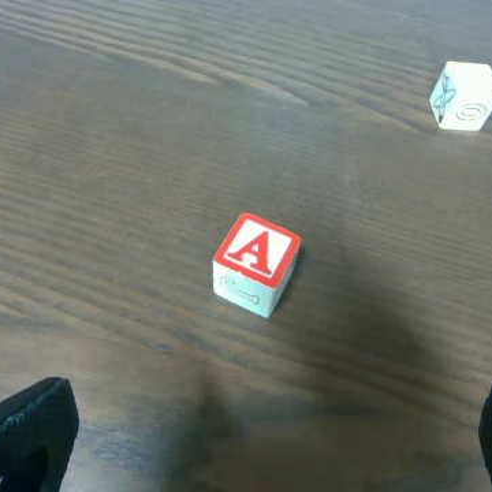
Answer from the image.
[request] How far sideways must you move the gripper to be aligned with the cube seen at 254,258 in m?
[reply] left: 0.008 m
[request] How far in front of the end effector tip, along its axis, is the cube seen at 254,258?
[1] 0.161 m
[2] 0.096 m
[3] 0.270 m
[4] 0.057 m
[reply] [2] 0.096 m
